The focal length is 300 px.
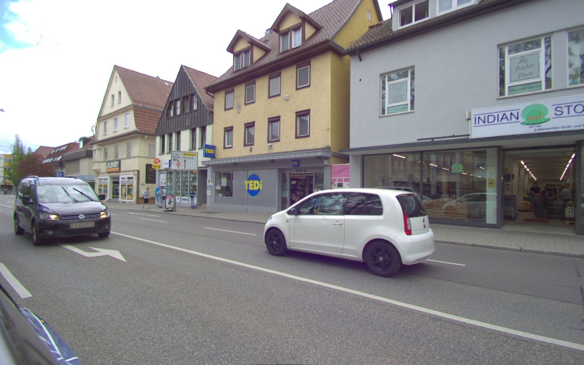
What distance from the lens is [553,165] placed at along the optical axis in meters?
20.1

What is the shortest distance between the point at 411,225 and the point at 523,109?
8.10 metres

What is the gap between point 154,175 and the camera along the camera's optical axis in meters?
32.0

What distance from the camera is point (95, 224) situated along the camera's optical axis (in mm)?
9150

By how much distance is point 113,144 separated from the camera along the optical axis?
35172 mm

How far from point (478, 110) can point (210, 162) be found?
1613 centimetres

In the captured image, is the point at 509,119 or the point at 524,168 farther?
the point at 524,168

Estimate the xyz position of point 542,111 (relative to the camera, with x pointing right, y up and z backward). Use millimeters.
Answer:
(7909, 2098, -9402)

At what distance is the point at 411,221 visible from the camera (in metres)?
4.69

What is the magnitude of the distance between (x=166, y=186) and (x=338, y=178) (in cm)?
1785

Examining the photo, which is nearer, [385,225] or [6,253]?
[385,225]

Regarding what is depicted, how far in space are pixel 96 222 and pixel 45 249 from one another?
185cm

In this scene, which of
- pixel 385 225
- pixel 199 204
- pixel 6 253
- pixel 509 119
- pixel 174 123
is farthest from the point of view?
pixel 174 123

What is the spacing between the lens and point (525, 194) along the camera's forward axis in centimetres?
2160

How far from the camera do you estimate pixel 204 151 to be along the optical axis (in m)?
21.5

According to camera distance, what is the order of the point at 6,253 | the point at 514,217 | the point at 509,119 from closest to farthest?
the point at 6,253, the point at 509,119, the point at 514,217

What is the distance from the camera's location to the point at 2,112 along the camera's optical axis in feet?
96.6

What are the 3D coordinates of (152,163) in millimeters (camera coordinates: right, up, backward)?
(-14192, 1873, -31857)

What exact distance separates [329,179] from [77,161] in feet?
186

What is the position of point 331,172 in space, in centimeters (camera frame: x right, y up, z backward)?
(227, 48, -1553)

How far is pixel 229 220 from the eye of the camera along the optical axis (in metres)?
15.4

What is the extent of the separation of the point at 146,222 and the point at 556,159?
21.3m
